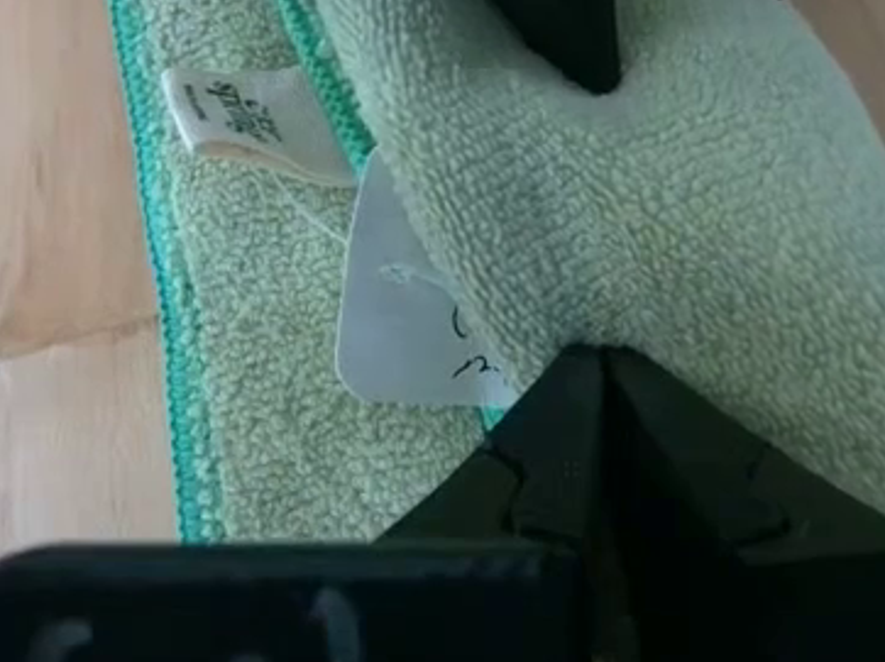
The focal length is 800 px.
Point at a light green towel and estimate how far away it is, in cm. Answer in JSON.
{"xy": [673, 218], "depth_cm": 9.8}
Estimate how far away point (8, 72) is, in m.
0.12
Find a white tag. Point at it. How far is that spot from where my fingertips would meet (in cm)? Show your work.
Where the fingertips would meet: pixel (603, 380), depth: about 11.0 cm
White tag: pixel (248, 113), depth: about 11.3 cm
Forward = object depth - fingertip depth = 11.3 - 11.0 = 0.3 cm
Right of the fingertips: about -5.0 cm
Down from the fingertips: about -3.7 cm
Distance = sqrt(forward^2 + right^2 + down^2) = sqrt(0.3^2 + (-5.0)^2 + (-3.7)^2) = 6.2 cm
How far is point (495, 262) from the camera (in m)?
0.10
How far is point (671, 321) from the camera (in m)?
0.10
